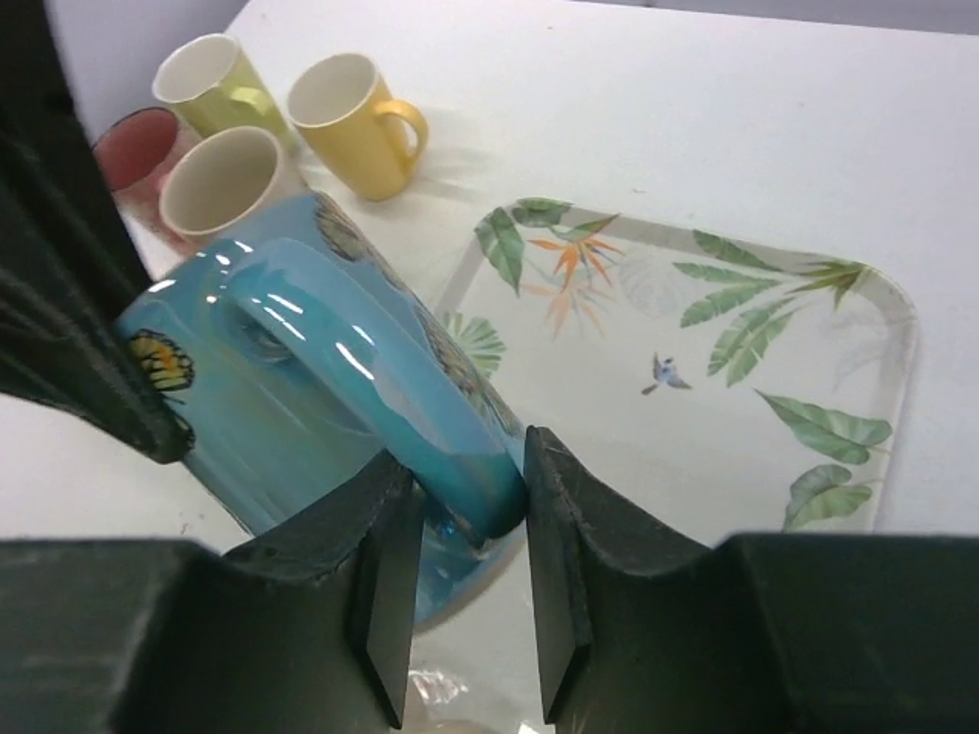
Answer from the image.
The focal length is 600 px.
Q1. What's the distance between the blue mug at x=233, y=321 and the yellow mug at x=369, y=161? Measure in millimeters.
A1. Approx. 388mm.

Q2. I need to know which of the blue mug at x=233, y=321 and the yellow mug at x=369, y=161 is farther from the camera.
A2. The yellow mug.

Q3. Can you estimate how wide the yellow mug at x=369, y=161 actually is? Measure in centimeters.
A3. Approx. 7.5cm.

